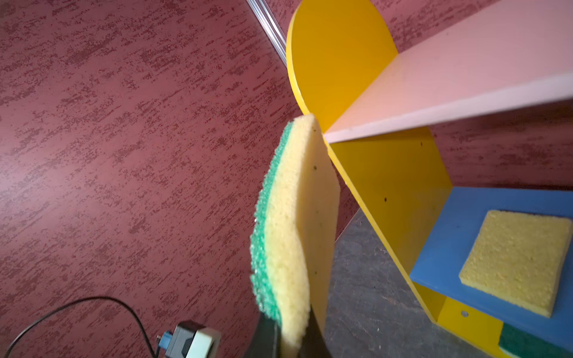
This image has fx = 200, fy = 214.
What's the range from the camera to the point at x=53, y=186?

Maybe 41.7cm.

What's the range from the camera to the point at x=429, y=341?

Maybe 36.4cm.

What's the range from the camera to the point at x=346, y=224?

Maybe 78.8cm.

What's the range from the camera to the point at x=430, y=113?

Maybe 14.6cm.

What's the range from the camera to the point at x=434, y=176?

Maybe 36.8cm.

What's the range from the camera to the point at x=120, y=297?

Maybe 46.8cm.

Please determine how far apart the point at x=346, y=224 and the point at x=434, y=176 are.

I'd say 45.8cm.

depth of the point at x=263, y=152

Its depth is about 62.7cm.

